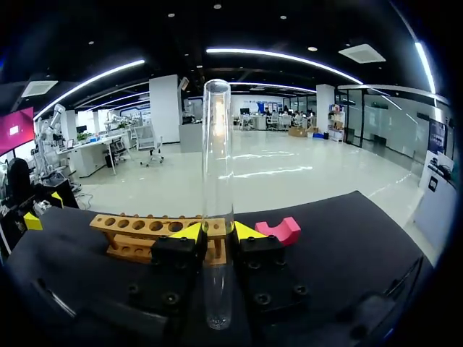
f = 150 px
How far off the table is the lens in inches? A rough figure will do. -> 9 inches
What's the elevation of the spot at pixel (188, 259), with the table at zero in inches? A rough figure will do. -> 6 inches
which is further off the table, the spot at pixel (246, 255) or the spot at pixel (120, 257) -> The spot at pixel (246, 255)
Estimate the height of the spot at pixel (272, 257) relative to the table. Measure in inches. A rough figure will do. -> 6 inches
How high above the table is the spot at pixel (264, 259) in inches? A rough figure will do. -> 6 inches
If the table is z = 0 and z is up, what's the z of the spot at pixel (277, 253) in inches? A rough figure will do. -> 6 inches
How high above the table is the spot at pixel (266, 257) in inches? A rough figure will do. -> 6 inches
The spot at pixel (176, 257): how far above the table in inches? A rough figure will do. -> 6 inches
